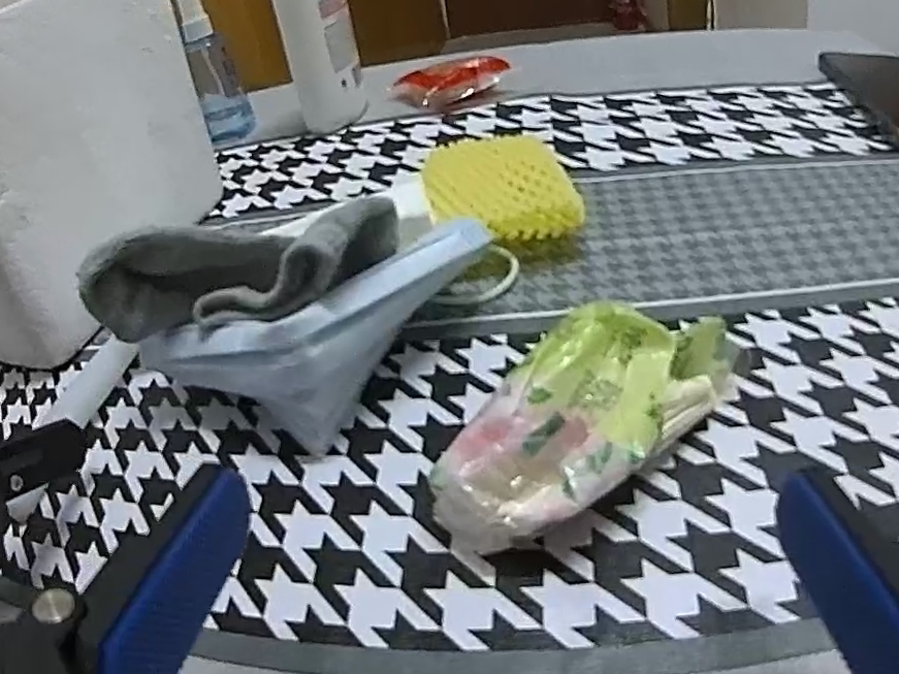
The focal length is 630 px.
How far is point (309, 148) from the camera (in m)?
0.414
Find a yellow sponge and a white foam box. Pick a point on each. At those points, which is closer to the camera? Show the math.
Yellow sponge: pixel (513, 183), depth: about 27.2 cm
White foam box: pixel (43, 131), depth: about 22.0 cm
Compare the depths: 22.0 < 27.2
Closer to the camera: white foam box
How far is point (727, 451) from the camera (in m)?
0.168
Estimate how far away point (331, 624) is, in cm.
13.8
